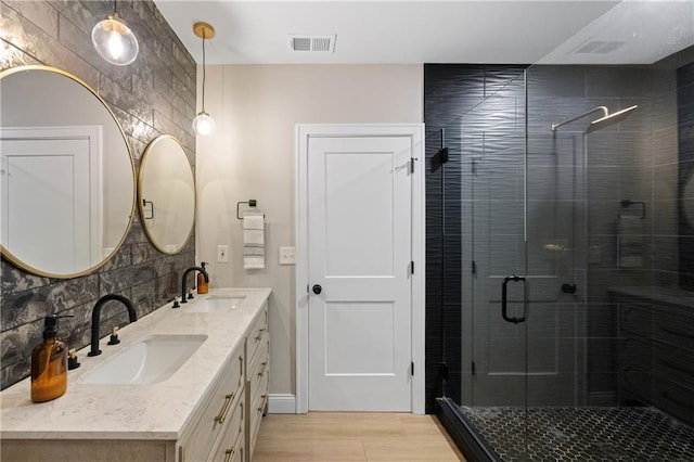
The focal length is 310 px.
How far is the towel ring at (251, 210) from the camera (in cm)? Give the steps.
Opposite edges: (235, 212), (262, 212)
Physical size ≈ 20.4 cm
Size in pixels = 262 - 235 = 27 px
Distance from the camera = focal length * physical size / size in pixels = 310 * 20.4 / 27 = 234.2 cm
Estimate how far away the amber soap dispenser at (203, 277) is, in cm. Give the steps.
Opposite edges: (203, 261), (202, 294)
Physical size ≈ 23.8 cm
Size in pixels = sqrt((203 - 202)^2 + (294 - 261)^2) = 33 px
Distance from the camera = focal length * physical size / size in pixels = 310 * 23.8 / 33 = 223.6 cm
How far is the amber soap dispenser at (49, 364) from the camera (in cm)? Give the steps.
Opposite edges: (50, 315), (48, 401)
Physical size ≈ 24.3 cm
Size in pixels = sqrt((50 - 48)^2 + (401 - 315)^2) = 86 px
Distance from the camera = focal length * physical size / size in pixels = 310 * 24.3 / 86 = 87.6 cm
